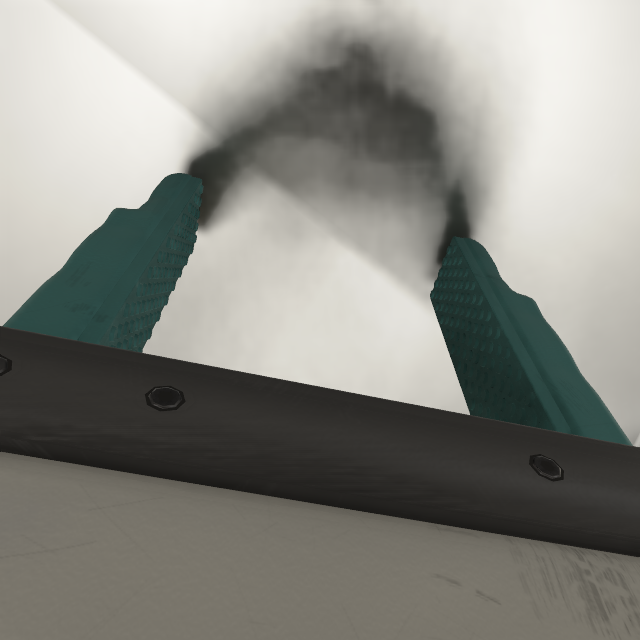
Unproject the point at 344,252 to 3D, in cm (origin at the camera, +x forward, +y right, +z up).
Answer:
(19.5, 0.9, 2.4)

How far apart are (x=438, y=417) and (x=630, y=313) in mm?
163

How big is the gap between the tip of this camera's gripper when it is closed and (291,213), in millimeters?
15

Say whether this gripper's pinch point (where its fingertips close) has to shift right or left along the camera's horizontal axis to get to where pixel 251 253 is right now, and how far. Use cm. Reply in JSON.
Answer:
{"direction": "left", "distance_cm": 2.5}

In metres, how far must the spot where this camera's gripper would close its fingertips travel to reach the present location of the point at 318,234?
0.009

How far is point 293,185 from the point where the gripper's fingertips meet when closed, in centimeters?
2.1

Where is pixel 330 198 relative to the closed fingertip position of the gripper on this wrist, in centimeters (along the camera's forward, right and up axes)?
(0.1, 0.3, 1.4)

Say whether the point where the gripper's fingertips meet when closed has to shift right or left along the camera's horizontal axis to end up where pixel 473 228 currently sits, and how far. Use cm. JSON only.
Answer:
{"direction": "right", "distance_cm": 5.2}

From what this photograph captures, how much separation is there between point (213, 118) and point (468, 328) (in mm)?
100

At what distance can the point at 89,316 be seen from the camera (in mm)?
97

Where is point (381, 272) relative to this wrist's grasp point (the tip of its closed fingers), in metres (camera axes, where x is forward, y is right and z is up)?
(0.015, 0.021, -0.009)

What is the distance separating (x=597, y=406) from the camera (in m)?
0.111

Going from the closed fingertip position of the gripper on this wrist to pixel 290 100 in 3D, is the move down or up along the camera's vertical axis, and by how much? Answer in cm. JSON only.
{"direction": "up", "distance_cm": 4.1}

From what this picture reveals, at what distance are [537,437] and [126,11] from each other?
6.14 inches

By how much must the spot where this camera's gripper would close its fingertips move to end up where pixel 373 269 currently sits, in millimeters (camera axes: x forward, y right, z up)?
(15, 18, -8)

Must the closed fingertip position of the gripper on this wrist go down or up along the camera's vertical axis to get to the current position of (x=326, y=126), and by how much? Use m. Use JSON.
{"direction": "up", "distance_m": 0.034}

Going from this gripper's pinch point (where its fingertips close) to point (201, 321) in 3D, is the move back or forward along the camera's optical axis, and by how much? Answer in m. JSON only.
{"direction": "forward", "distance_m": 0.026}

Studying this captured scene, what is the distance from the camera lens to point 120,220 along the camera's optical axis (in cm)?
13.3

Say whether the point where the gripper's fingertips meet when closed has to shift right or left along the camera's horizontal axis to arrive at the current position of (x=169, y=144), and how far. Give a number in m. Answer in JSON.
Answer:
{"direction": "left", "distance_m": 0.049}

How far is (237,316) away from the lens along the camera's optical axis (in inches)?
8.22
